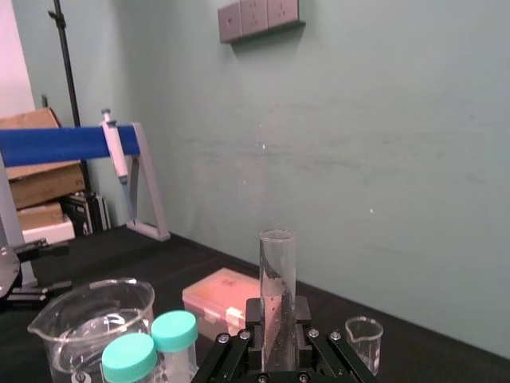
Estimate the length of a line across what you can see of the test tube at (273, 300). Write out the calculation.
Actual size ≈ 1.6 cm
Edges: (261, 300), (294, 300)
Apparent size = 294 - 261 = 33 px
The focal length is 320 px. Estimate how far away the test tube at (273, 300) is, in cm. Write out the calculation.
Depth = focal length × actual size / apparent size = 320 × 1.6 / 33 = 15.5 cm
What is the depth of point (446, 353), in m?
0.36
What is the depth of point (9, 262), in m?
0.37
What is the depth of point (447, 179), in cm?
60.8
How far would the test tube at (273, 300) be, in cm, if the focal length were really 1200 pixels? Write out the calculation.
Depth = focal length × actual size / apparent size = 1200 × 1.6 / 33 = 58.2 cm
